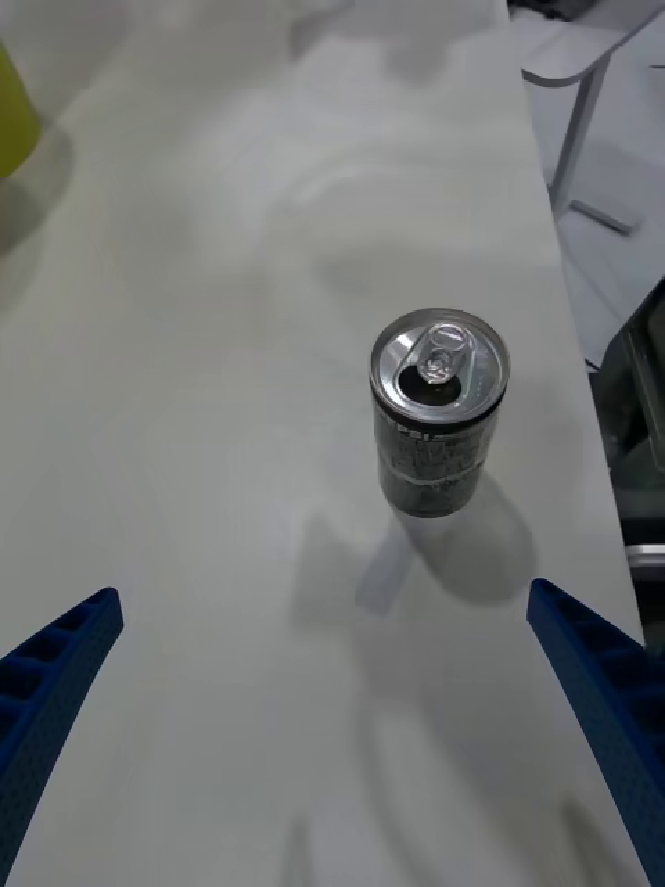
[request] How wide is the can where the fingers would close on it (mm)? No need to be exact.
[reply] 46
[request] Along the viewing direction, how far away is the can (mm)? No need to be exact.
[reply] 197
